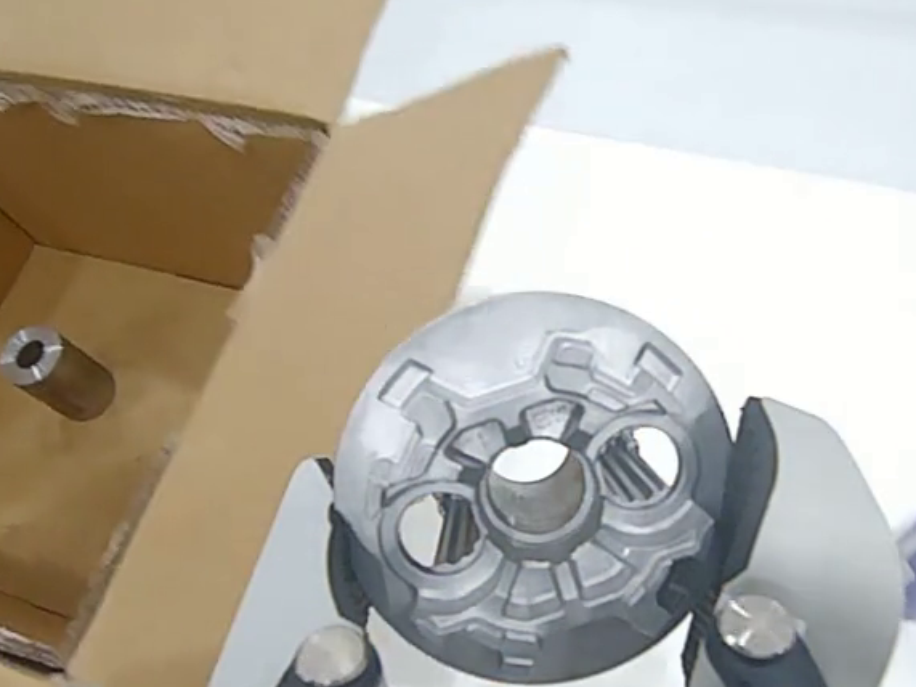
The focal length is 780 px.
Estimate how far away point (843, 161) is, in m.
1.25
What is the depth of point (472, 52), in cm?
144.7
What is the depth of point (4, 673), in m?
0.24
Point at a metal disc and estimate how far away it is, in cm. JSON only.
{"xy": [530, 501], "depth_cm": 10.6}
